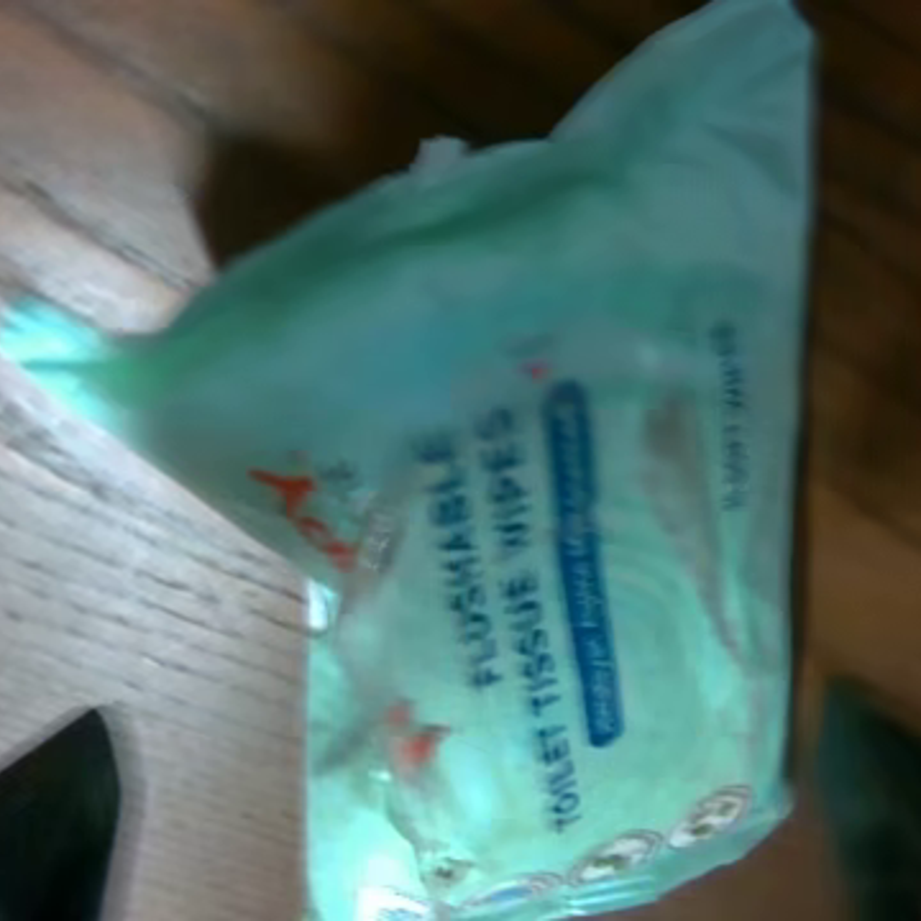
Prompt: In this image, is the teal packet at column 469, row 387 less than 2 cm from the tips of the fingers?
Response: No

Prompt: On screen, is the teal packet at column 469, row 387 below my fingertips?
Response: No

